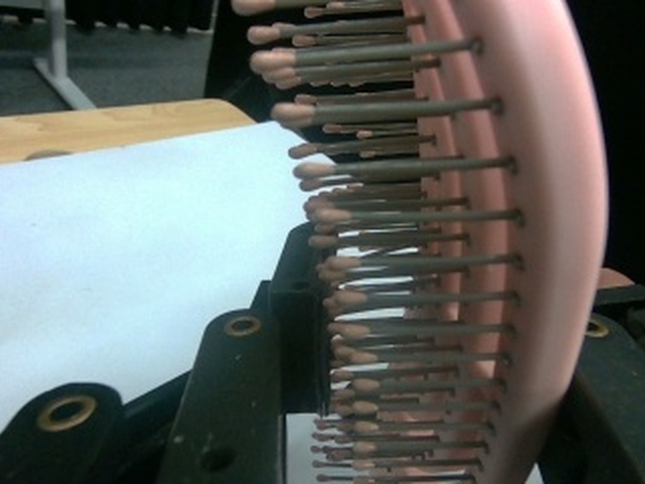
### Is the spot at pixel column 91, row 214 or is the spot at pixel column 232, row 364 the farther one from the camera?
The spot at pixel column 91, row 214

### Is the spot at pixel column 420, row 364 or is the spot at pixel column 97, row 119 the farther one from the camera?
The spot at pixel column 97, row 119

### Is the spot at pixel column 111, row 251 or is the spot at pixel column 192, row 212 the farther one from the camera?
The spot at pixel column 192, row 212

